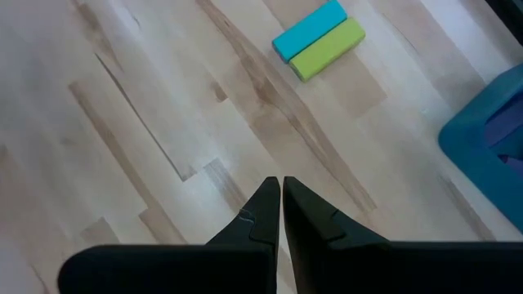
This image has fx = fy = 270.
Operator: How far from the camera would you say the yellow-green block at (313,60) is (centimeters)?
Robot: about 25.8 centimeters
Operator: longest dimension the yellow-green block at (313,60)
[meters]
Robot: about 0.078 meters
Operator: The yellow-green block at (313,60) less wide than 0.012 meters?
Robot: no
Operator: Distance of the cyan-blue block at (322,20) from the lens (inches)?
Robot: about 10.2 inches
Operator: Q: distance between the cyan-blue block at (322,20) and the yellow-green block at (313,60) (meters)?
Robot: about 0.041 meters
